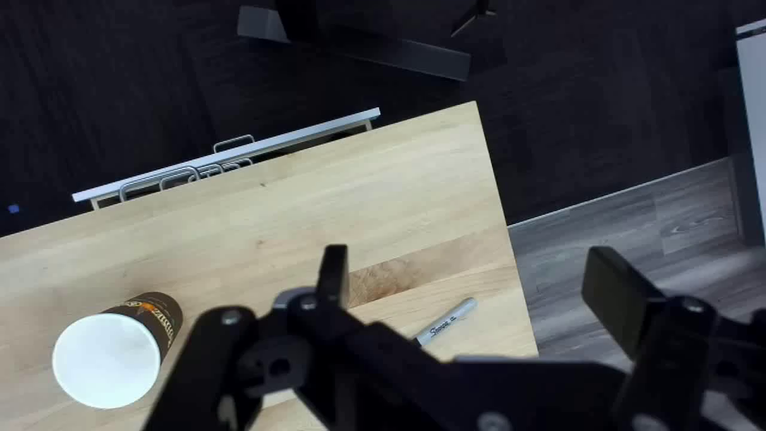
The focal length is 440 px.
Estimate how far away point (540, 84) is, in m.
1.46
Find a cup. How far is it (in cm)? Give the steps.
Position in the image: (160, 312)
Edges: (104, 310), (140, 399)
Apparent size = sqrt((140 - 104)**2 + (399 - 310)**2) = 96 px
Real size ~ 8.9 cm
Distance = focal length * real size / apparent size = 440 * 8.9 / 96 = 40.8 cm
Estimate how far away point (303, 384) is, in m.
0.12
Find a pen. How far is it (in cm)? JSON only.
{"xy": [445, 321], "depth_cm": 53.5}
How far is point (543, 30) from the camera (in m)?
1.44
